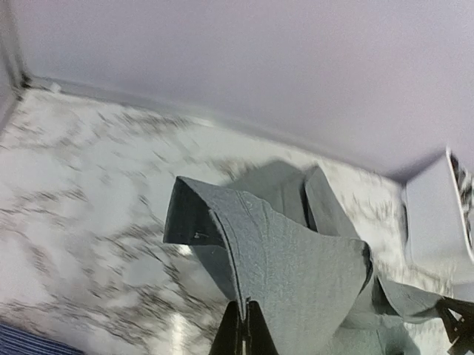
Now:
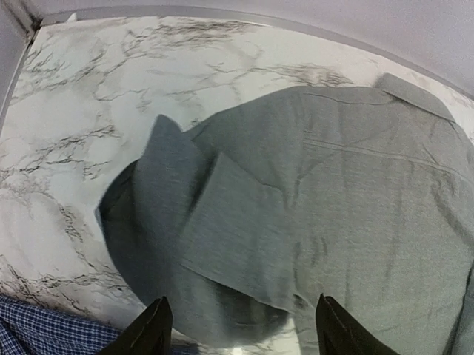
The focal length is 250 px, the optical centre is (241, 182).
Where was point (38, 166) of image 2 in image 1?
[18, 211]
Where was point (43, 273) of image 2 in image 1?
[11, 298]
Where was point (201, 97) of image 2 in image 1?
[149, 180]
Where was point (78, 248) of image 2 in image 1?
[45, 281]
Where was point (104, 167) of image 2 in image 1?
[72, 222]
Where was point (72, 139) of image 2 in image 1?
[48, 195]
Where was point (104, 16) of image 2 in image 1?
[82, 95]
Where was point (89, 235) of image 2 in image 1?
[55, 272]
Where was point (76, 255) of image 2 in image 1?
[42, 287]
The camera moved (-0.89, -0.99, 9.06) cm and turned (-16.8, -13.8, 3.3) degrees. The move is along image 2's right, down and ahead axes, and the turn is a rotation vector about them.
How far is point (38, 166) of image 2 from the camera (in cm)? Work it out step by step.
Same point in image 1: (18, 211)
Lens distortion: too large to triangulate
Depth by eye ≈ 20.6 cm
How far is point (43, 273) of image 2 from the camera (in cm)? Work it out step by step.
Same point in image 1: (11, 298)
Lens distortion: too large to triangulate
Depth by eye ≈ 19.0 cm
